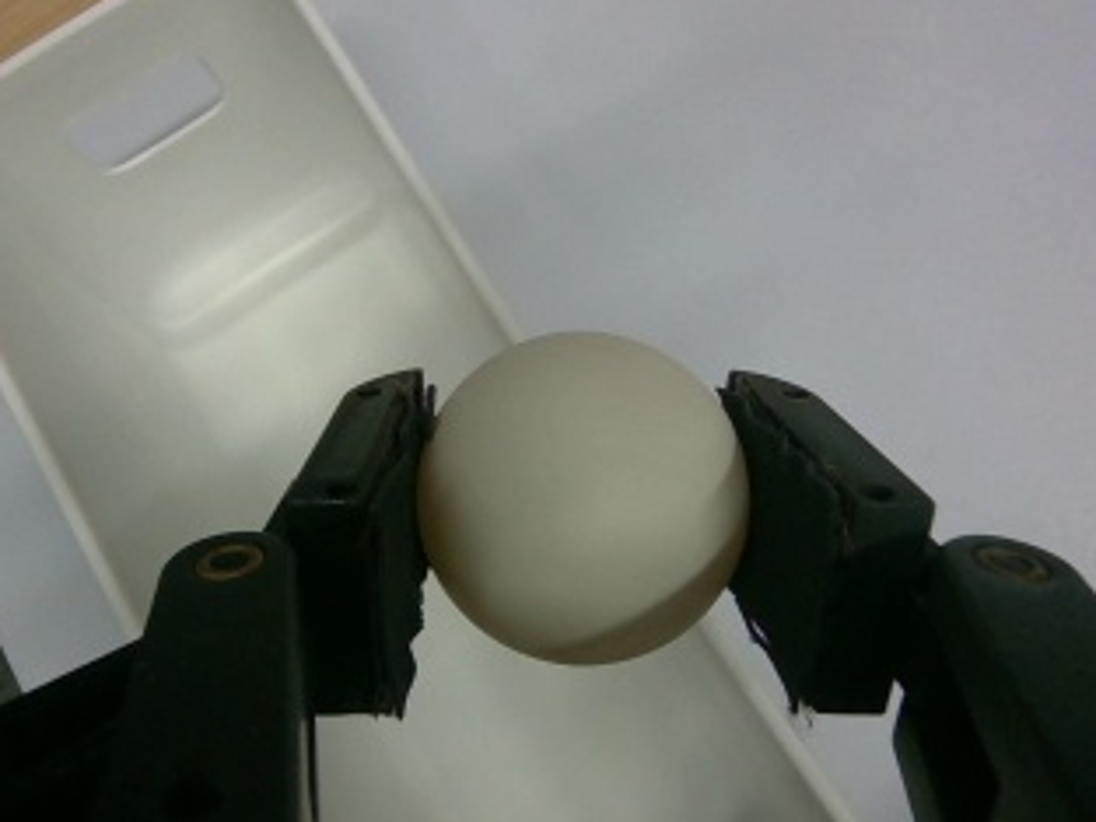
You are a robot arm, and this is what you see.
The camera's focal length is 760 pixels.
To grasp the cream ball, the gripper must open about 4 centimetres.
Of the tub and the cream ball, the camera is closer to the cream ball.
